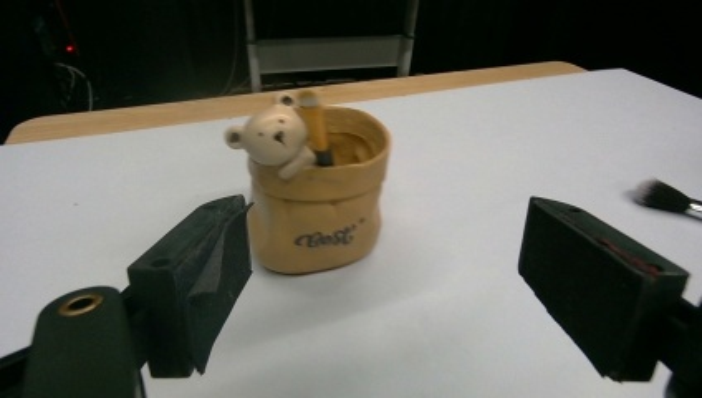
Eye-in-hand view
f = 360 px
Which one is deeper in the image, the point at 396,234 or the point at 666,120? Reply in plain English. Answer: The farther one is the point at 666,120.
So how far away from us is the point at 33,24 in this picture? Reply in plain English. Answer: The camera is 1336 mm from the point at 33,24.
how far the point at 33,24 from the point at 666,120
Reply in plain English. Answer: Around 1892 mm, point to point.
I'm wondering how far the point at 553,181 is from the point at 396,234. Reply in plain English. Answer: Around 163 mm, point to point.
